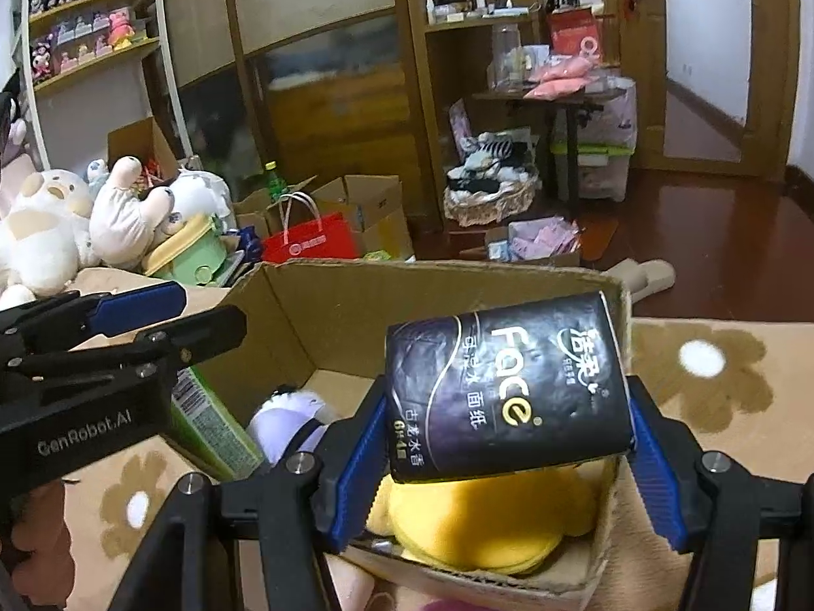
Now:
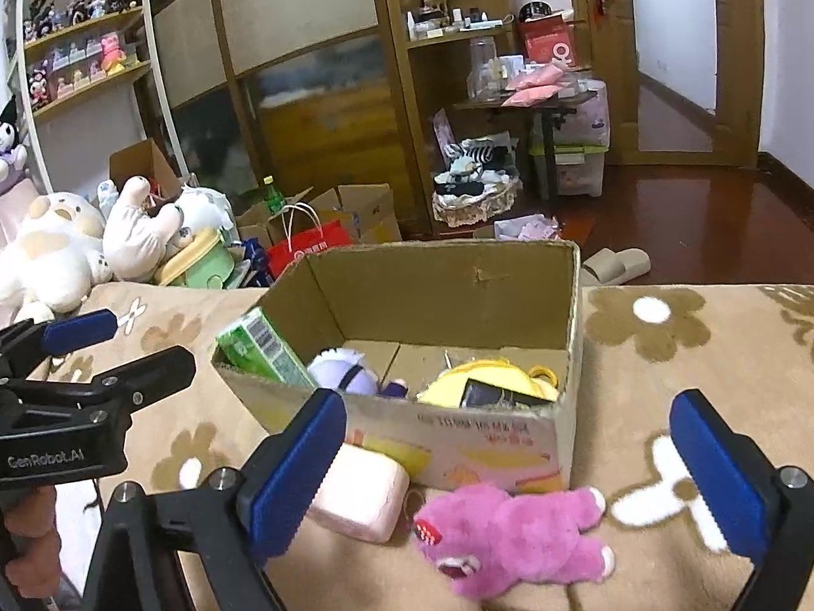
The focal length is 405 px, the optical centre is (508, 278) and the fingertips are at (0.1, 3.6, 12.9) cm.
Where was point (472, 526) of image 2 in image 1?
out of view
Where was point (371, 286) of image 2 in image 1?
[346, 309]
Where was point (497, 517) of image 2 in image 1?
out of view
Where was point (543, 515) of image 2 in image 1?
out of view
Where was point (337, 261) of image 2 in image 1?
[304, 278]
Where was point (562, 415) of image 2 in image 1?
[591, 585]
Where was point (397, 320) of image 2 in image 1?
[376, 351]
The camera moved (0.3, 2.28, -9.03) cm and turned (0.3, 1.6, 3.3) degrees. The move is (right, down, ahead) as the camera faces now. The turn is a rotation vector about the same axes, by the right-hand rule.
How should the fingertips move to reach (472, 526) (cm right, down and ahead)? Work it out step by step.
Match in image 1: out of view, so can't triangulate
Estimated depth ~ 19.2 cm
Right of the camera ~ -2.0 cm
Down from the camera ~ 13.6 cm
From the fingertips = (right, down, depth) - fingertips = (-2.0, 13.6, 19.2) - (0.1, 3.6, 12.9) = (-2.1, 10.0, 6.3) cm
Would closing now pinch that exact spot? no
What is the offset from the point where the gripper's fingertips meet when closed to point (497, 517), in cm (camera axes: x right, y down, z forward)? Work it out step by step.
Match in image 1: out of view, so can't triangulate
Estimated depth ~ 19.8 cm
Right of the camera ~ -0.6 cm
Down from the camera ~ 13.4 cm
From the fingertips = (right, down, depth) - fingertips = (-0.6, 13.4, 19.8) - (0.1, 3.6, 12.9) = (-0.7, 9.8, 6.9) cm
Would closing now pinch that exact spot? no
